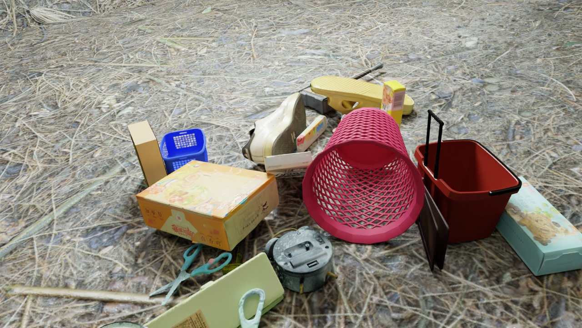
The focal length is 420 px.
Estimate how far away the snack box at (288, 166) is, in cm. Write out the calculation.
Edge pixels: (264, 165), (312, 159)
Physical span across the line of sight ≈ 9.0 cm
Apparent span = √((312 - 264)² + (165 - 159)²) = 48 px
Depth = focal length × physical span / apparent span = 420 × 9.0 / 48 = 78.8 cm
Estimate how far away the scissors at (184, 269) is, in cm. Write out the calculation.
Edge pixels: (156, 294), (225, 252)
Physical span across the line of sight ≈ 12.6 cm
Apparent span = √((225 - 156)² + (294 - 252)²) = 81 px
Depth = focal length × physical span / apparent span = 420 × 12.6 / 81 = 65.3 cm
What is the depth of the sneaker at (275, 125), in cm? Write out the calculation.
Edge pixels: (243, 156), (305, 108)
Physical span across the line of sight ≈ 17.5 cm
Apparent span = √((305 - 243)² + (156 - 108)²) = 78 px
Depth = focal length × physical span / apparent span = 420 × 17.5 / 78 = 94.2 cm
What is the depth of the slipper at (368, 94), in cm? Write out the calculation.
Edge pixels: (310, 89), (414, 102)
Physical span across the line of sight ≈ 25.5 cm
Apparent span = √((414 - 310)² + (102 - 89)²) = 105 px
Depth = focal length × physical span / apparent span = 420 × 25.5 / 105 = 102.0 cm
